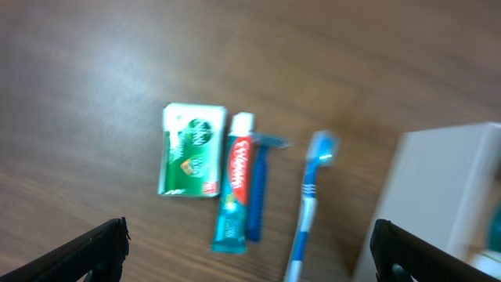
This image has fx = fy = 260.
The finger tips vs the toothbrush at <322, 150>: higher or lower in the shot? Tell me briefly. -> In the shot, the finger tips appear lower than the toothbrush at <322, 150>.
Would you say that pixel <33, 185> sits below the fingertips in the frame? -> No.
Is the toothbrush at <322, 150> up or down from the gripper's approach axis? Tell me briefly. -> You'd move down.
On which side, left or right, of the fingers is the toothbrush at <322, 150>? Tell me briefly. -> Right, as far as I can tell.
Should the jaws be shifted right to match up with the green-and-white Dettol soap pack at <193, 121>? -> no
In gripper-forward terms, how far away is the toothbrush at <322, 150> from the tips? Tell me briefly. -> 177 mm.
